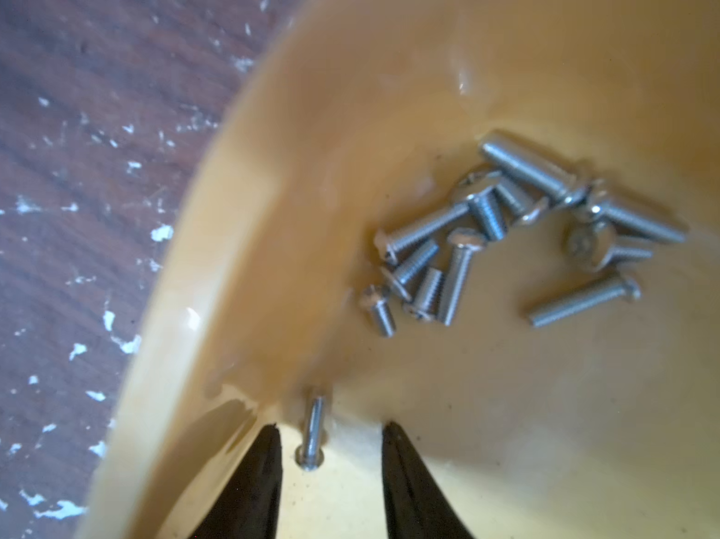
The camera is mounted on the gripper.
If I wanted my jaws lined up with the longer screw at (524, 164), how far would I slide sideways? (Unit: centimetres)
right: 4.6 cm
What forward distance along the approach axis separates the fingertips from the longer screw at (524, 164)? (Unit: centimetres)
1.3 cm
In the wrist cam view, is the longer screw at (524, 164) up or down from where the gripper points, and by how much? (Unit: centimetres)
up: 7.6 cm
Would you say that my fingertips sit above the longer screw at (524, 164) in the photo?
no
